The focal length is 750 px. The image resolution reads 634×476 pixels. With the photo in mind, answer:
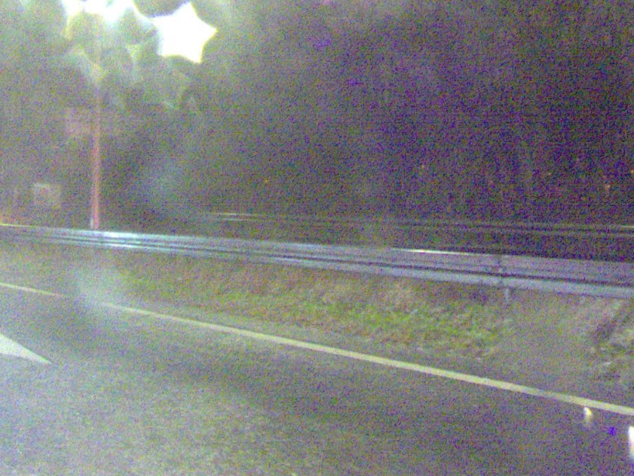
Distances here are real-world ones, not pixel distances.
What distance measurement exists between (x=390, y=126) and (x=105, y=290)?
172 feet

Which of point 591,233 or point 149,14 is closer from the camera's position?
point 591,233

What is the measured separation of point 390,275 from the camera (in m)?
8.14

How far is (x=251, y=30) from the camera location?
129ft

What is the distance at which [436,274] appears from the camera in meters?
7.64

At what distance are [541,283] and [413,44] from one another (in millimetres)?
33268

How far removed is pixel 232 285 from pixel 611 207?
44.4 ft

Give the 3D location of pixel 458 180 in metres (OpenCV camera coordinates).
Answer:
(5.46, -2.12, 28.32)

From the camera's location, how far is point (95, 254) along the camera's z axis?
1370 cm

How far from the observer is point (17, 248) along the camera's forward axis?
53.4 feet

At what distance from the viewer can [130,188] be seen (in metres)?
50.8

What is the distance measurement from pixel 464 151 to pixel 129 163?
3123 centimetres

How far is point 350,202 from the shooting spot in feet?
102

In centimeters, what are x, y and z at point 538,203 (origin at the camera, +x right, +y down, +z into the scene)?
(727, -109, 2391)

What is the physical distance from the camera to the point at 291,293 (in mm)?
9110

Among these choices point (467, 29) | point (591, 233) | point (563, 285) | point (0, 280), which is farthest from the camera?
point (467, 29)

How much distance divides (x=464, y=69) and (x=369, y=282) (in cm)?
1695

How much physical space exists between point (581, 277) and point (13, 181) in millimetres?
46579

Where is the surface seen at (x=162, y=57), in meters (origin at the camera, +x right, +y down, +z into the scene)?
(-12.46, -14.37, 62.75)

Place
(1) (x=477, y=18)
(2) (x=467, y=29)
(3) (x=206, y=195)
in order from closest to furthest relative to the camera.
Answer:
(2) (x=467, y=29), (1) (x=477, y=18), (3) (x=206, y=195)

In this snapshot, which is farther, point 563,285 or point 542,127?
point 542,127

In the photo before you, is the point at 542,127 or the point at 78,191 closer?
the point at 542,127

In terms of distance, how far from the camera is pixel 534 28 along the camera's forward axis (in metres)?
23.8
